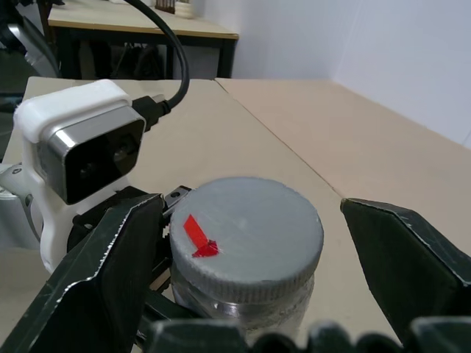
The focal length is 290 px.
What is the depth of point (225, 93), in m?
0.66
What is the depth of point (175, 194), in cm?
17.4
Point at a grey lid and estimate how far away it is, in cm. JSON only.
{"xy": [263, 227], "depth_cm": 8.7}
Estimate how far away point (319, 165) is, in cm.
43.5
